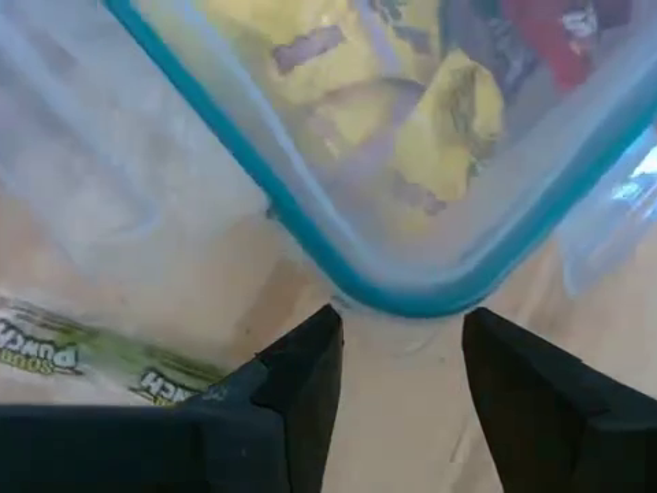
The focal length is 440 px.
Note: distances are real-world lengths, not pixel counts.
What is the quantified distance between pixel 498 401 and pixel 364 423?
0.106 m

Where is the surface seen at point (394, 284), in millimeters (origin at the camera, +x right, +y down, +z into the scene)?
(28, 16, 186)

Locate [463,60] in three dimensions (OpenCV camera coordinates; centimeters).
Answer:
(6.3, -8.7, 20.3)

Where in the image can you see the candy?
[331, 69]

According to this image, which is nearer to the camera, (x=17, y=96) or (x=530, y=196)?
(x=17, y=96)

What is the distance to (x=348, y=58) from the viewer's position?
193mm

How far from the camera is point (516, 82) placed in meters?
0.207

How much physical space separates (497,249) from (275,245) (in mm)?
98

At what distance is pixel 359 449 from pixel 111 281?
0.115m

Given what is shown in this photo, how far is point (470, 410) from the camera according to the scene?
0.613ft

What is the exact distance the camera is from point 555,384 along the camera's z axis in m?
0.063

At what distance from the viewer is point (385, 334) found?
184 millimetres

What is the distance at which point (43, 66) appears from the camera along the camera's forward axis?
17.1 centimetres

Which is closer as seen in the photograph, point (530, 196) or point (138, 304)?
point (138, 304)

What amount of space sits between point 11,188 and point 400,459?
0.179 meters

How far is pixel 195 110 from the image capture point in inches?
7.06

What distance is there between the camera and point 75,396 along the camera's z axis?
6.39 inches
